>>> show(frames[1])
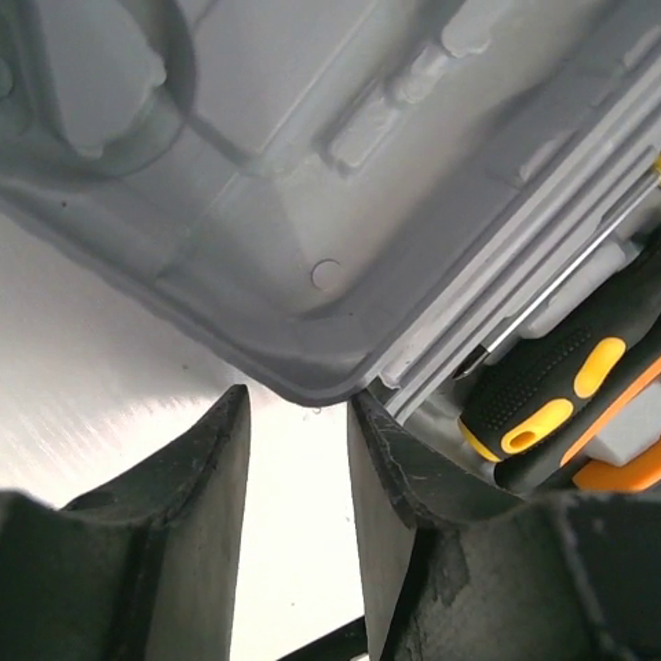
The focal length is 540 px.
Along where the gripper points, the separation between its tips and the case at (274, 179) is 3 cm.
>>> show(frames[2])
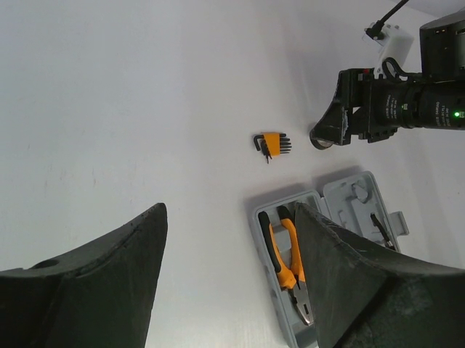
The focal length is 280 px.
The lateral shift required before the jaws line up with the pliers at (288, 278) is 7 cm to the right.
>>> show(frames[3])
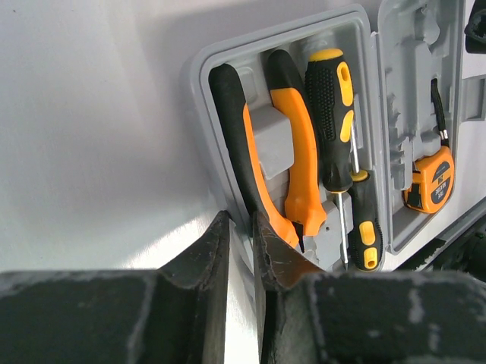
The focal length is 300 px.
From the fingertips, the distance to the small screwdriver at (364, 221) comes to 11 cm.
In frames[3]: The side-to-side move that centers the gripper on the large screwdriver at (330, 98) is 5 cm to the right.
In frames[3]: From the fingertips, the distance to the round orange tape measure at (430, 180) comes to 20 cm.
